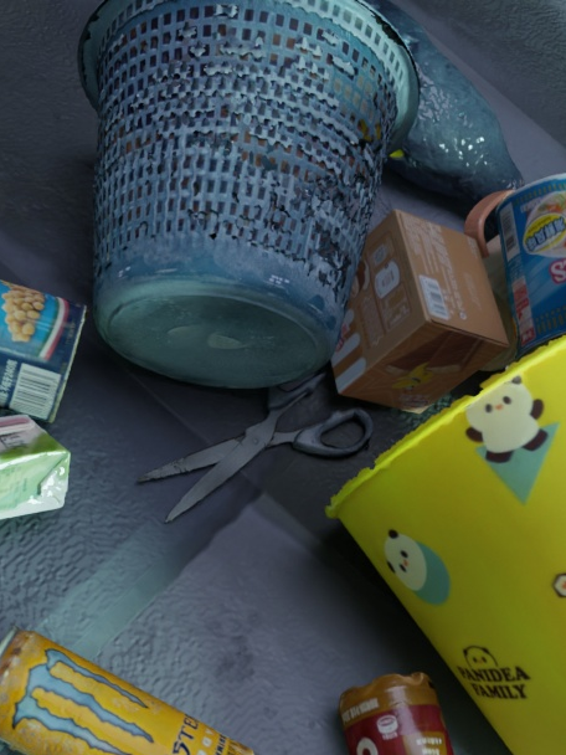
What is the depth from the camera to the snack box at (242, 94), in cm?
89.1
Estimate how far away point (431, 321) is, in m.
0.741
